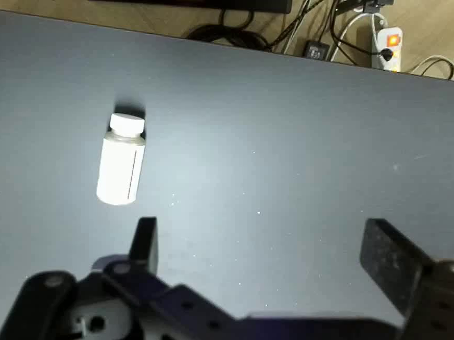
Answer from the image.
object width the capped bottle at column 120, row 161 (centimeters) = 5.0
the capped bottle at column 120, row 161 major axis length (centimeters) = 11.4
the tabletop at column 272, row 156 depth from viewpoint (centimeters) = 51.3
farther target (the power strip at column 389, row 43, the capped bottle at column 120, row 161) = power strip
